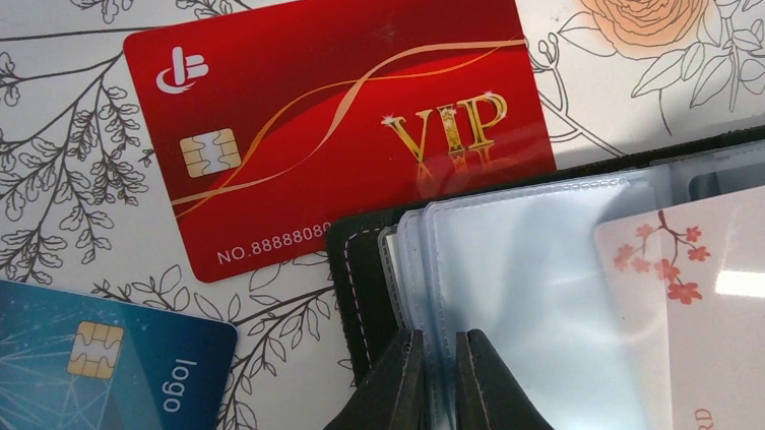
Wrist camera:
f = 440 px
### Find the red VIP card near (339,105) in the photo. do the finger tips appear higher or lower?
The finger tips are lower in the photo.

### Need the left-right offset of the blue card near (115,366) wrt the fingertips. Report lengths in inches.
I'd say 2.7 in to the left.

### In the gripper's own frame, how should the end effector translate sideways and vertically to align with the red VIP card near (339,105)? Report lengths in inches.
Shift 0.9 in to the left and 1.9 in up.

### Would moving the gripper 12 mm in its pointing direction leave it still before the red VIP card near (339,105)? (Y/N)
Y

